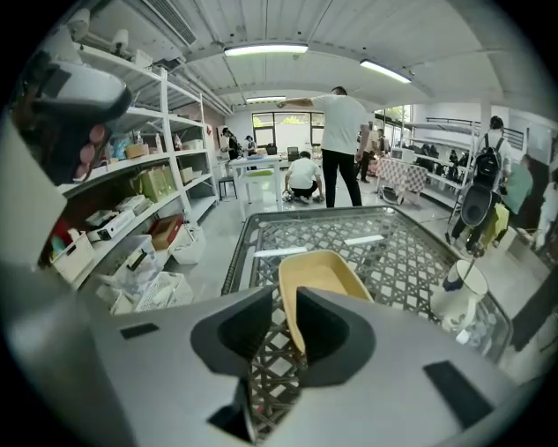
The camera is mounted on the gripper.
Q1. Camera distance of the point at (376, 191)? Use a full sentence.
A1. Judging by eye, the point at (376, 191) is 2.57 metres from the camera.

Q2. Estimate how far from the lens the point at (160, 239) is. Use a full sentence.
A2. Seen from the camera, the point at (160, 239) lies at a depth of 1.03 metres.

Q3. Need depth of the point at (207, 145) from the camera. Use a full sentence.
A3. Relative to the camera, the point at (207, 145) sits at a depth of 1.94 metres.

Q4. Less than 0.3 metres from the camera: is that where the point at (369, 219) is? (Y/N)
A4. N

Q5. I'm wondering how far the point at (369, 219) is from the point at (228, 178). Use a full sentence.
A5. The segment joining the point at (228, 178) and the point at (369, 219) has a length of 2.56 metres.

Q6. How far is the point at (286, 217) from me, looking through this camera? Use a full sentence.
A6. Along the camera's viewing axis, the point at (286, 217) is 0.46 metres out.

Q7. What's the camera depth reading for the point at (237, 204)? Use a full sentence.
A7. The point at (237, 204) has a depth from the camera of 2.37 metres.

